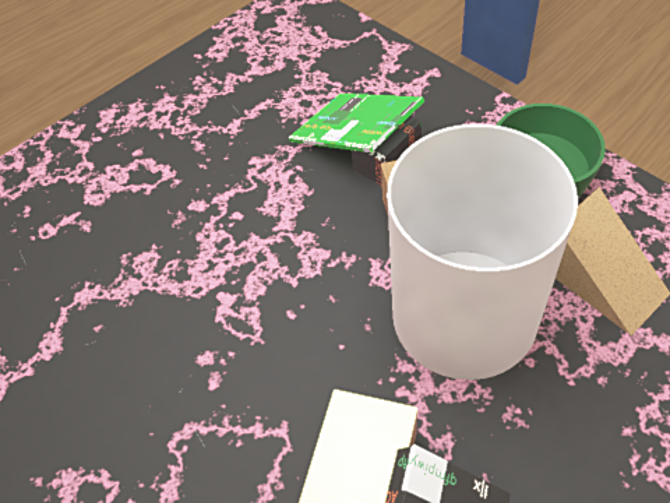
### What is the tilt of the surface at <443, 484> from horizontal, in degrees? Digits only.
39

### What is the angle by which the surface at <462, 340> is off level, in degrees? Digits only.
90

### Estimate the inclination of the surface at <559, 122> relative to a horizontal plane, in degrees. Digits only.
82

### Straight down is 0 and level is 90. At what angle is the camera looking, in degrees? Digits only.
35

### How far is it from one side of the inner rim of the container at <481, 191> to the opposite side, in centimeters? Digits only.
12

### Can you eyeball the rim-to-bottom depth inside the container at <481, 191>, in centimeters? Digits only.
15

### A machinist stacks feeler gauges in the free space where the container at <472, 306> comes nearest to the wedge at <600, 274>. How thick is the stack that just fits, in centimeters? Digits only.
2

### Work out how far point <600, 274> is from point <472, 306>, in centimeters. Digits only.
16

